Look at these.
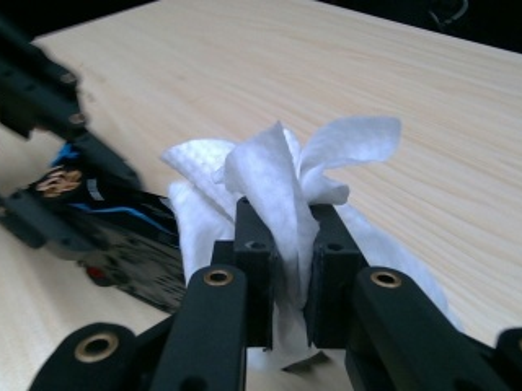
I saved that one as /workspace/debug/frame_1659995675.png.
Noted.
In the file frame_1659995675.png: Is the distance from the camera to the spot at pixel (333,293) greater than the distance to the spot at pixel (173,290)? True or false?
false
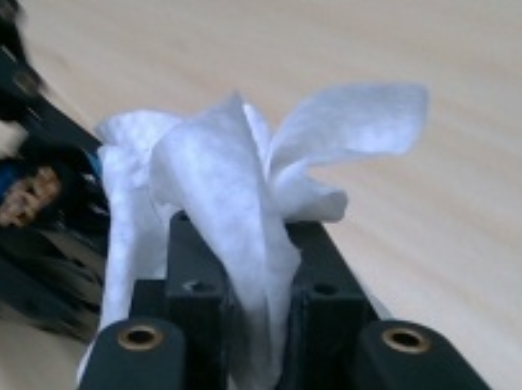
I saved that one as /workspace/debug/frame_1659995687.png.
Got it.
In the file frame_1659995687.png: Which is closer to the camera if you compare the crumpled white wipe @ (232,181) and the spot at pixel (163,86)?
crumpled white wipe @ (232,181)
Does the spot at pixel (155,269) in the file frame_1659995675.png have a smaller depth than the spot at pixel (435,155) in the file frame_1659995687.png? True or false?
true
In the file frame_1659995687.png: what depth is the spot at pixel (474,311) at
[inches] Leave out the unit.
7
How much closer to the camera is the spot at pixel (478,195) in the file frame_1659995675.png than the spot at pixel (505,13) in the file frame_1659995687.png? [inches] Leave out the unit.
4
